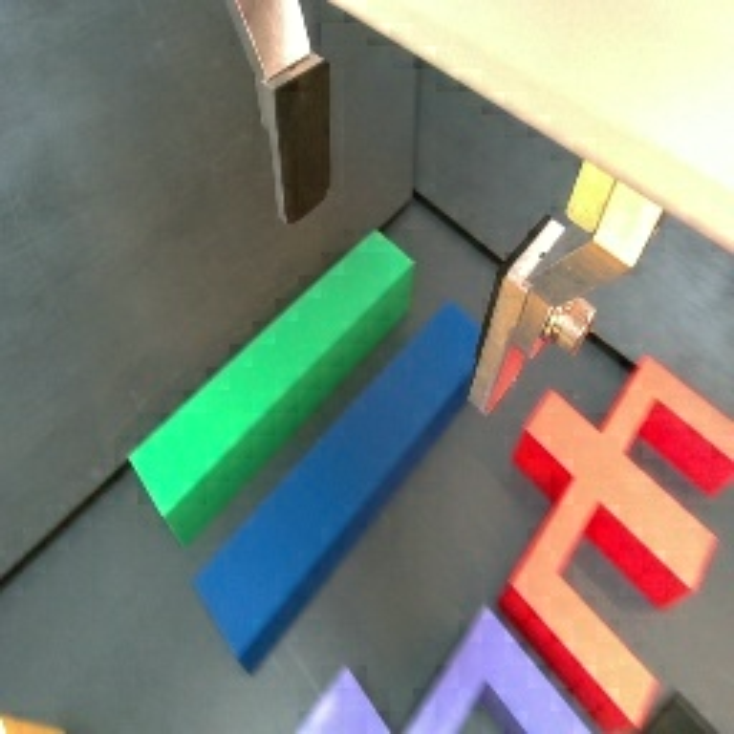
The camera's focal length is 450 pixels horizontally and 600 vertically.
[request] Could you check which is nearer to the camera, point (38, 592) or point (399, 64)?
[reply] point (38, 592)
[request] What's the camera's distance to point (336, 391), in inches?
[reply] 12.2
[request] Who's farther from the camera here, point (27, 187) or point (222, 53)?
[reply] point (222, 53)
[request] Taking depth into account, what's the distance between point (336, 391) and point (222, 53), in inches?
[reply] 6.7
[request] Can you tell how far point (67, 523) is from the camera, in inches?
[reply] 10.5
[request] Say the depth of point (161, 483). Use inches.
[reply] 9.4
